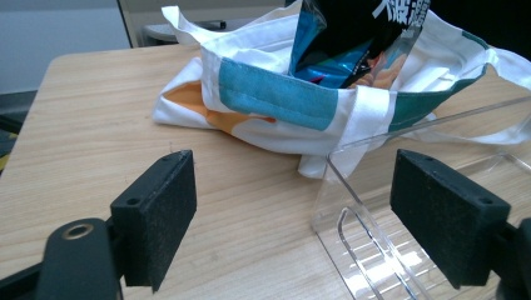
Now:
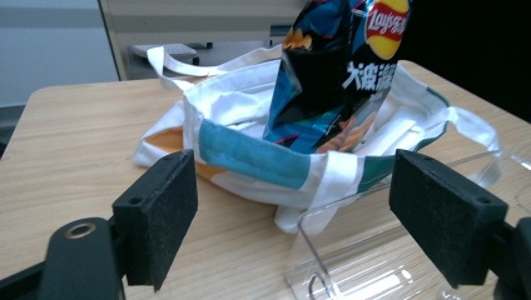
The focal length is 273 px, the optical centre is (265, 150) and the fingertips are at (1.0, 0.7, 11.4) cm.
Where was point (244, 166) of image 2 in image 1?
[267, 106]
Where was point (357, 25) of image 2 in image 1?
out of view
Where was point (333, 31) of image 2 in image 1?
out of view
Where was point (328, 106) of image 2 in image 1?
[355, 42]
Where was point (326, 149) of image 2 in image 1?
[354, 86]
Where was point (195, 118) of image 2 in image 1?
[215, 60]
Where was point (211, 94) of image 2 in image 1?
[228, 49]
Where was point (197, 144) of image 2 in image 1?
[217, 86]
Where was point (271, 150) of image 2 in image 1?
[295, 86]
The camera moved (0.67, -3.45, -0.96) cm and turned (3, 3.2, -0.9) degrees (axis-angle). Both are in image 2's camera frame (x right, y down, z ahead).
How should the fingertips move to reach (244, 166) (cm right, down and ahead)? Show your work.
Same point in image 1: (267, 106)
Lens distortion: small
Corrected for the turn = (267, 106) rotated by (-3, -3.2, 0.9) degrees = (252, 120)
Disparity in y = 120 - 166 = -46 px
Pixels from centre = 120 - 150 = -30 px
Depth = (focal length · move down - pixels from centre · move ahead) / disparity = (273 · (-3.45) - (-30) · (-0.96)) / (-46) = (-941.85 - 28.8) / (-46) = -970.65 / (-46) = 21.1 cm
Right of the camera = (x - centre x) · depth / focal length = (244 - 265) · 21.1 / 273 = -1.6 cm
Down from the camera = (y - centre y) · depth / focal length = (166 - 150) · 21.1 / 273 = 1.2 cm
From the fingertips = (right, down, depth) - fingertips = (-1.6, 1.2, 21.1) - (1.0, 0.7, 11.4) = (-2.6, 0.5, 9.7) cm
Between the fingers? no
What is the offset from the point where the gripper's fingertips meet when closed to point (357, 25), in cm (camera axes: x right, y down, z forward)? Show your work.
Same point in image 1: out of view, so can't triangulate
Depth ≈ 21.1 cm
Right of the camera = (x - centre x) · depth / focal length = (357 - 265) · 21.1 / 273 = 7.1 cm
Down from the camera = (y - centre y) · depth / focal length = (25 - 150) · 21.1 / 273 = -9.7 cm
From the fingertips = (right, down, depth) - fingertips = (7.1, -9.7, 21.1) - (1.0, 0.7, 11.4) = (6.1, -10.4, 9.7) cm
Between the fingers? no
